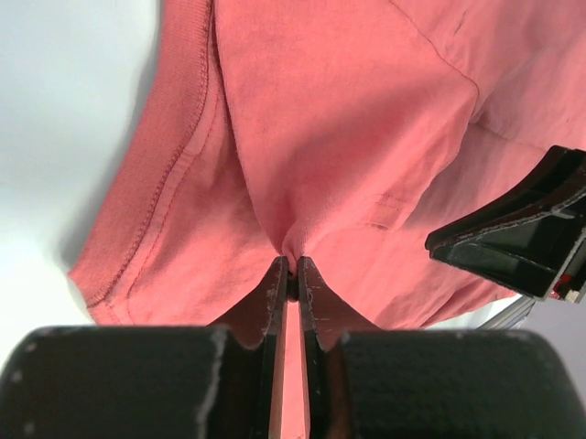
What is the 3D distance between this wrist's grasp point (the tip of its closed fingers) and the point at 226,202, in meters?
0.05

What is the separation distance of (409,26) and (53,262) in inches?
8.21

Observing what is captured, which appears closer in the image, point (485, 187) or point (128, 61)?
point (128, 61)

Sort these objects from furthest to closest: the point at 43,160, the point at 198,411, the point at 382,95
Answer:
the point at 382,95, the point at 43,160, the point at 198,411

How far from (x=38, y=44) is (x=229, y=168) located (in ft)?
0.26

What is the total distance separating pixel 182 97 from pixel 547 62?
1.084ft

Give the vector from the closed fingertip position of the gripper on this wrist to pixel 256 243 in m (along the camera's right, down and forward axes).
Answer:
(-0.019, -0.006, 0.045)

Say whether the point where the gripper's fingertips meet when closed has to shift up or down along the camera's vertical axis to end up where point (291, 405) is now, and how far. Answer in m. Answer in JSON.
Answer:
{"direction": "down", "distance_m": 0.144}

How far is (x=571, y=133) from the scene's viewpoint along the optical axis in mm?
419

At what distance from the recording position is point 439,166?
0.848 feet

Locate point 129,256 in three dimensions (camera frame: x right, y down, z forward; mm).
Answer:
(-73, 15, 155)

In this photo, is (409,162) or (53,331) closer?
(53,331)

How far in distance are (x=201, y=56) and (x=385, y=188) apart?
0.459 feet

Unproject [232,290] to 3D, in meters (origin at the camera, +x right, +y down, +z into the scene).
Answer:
(-0.036, 0.038, 0.199)

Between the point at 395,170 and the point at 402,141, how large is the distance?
0.02m

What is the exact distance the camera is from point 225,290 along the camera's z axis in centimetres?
19.7

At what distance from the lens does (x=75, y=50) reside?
0.384 feet

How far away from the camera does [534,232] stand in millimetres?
245

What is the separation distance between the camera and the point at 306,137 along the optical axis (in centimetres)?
17.9

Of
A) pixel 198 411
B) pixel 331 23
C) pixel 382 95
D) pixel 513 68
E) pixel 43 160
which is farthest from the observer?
pixel 513 68

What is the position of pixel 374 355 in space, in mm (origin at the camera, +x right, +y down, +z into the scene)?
(7, 12, 33)

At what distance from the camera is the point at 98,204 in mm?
143

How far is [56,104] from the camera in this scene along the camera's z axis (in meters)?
0.12

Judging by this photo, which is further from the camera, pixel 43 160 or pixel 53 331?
pixel 43 160

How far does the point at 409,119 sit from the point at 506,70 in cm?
12.6

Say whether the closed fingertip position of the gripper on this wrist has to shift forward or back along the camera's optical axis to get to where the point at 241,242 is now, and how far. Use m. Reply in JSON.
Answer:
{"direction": "forward", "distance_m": 0.038}

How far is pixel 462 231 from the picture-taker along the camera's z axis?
259 mm
